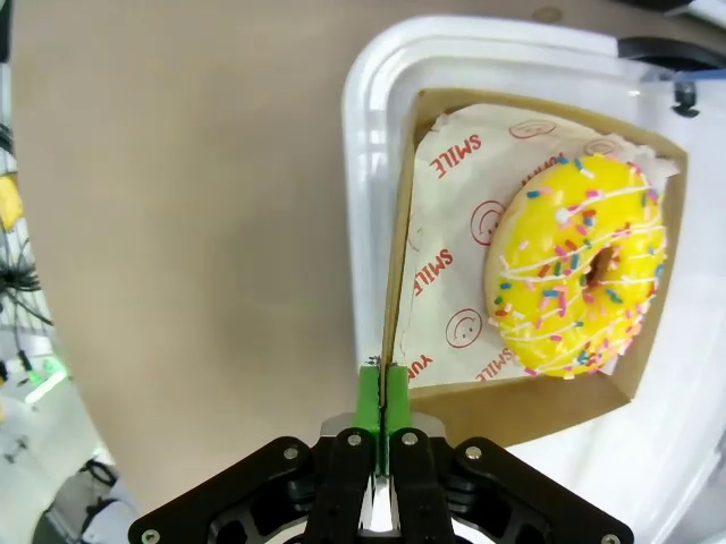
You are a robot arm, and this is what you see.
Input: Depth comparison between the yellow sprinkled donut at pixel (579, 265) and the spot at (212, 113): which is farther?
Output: The spot at (212, 113)
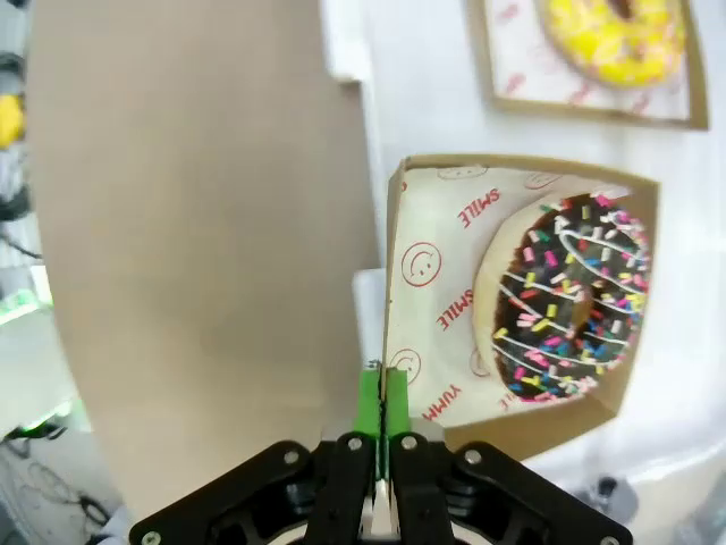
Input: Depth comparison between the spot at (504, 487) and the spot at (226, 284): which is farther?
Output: The spot at (226, 284)
